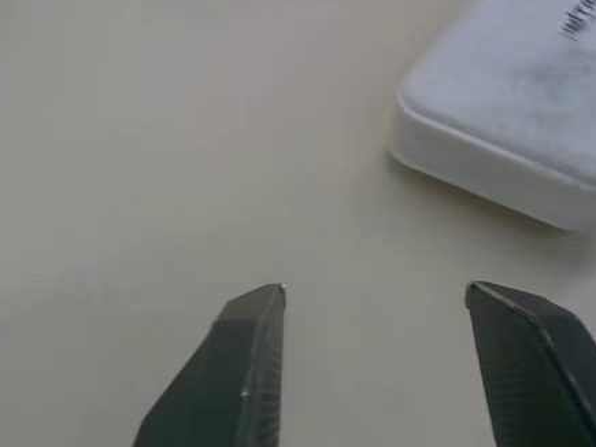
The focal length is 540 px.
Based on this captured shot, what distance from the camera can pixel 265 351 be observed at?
7.3 cm

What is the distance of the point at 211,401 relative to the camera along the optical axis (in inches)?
2.45

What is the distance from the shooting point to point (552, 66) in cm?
19.3

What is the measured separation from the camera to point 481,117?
178 mm

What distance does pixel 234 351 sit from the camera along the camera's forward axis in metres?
0.07

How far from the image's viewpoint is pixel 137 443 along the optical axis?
0.198 feet

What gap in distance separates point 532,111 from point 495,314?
0.394 feet

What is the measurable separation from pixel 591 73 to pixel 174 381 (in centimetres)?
18.7

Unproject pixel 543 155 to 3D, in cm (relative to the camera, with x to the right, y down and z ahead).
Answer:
(7.7, -2.1, 16.8)

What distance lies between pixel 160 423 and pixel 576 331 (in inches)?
2.21

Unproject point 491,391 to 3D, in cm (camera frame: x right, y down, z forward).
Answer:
(3.3, 2.8, 8.8)

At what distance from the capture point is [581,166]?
16.5 cm

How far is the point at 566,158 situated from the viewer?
167 mm

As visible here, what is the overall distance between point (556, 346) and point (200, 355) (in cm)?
4.5

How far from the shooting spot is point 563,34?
0.20 metres

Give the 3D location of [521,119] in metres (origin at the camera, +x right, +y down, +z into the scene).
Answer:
(0.073, -0.034, 0.177)
